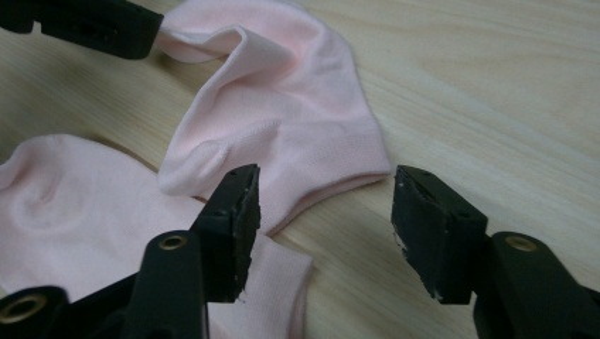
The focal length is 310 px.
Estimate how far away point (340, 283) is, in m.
0.124
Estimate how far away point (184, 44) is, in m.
0.162
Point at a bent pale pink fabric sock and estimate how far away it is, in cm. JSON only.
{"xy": [280, 116], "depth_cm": 14.3}
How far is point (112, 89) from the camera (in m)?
0.178
